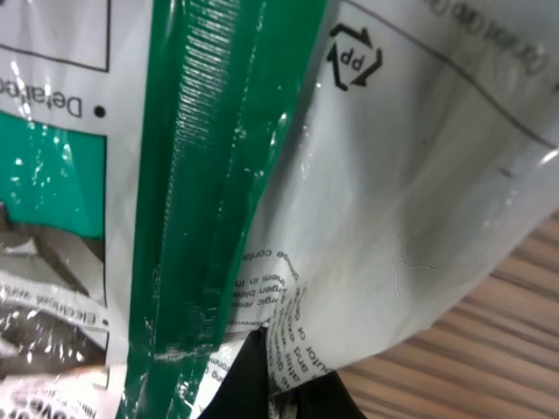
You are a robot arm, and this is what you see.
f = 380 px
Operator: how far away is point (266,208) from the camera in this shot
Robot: It's roughly 0.074 m from the lens.
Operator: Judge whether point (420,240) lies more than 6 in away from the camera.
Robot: no
